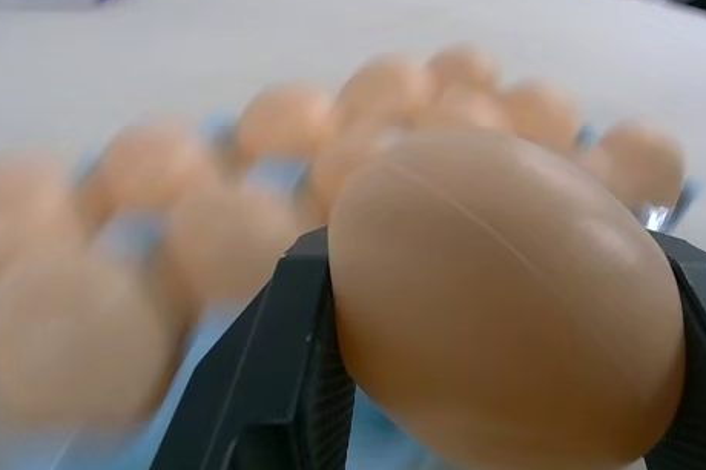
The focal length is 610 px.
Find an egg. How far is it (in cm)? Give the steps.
Pixel: (510, 307)
Edges: (364, 169), (645, 450)
Size in the image = sqrt((645 - 364)**2 + (450 - 169)**2) = 397 px
True size ~ 4.8 cm
Depth = focal length * true size / size in the image = 610 * 4.8 / 397 = 7.4 cm
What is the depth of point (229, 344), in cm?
6.8
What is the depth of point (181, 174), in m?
0.177
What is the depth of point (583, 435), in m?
0.068
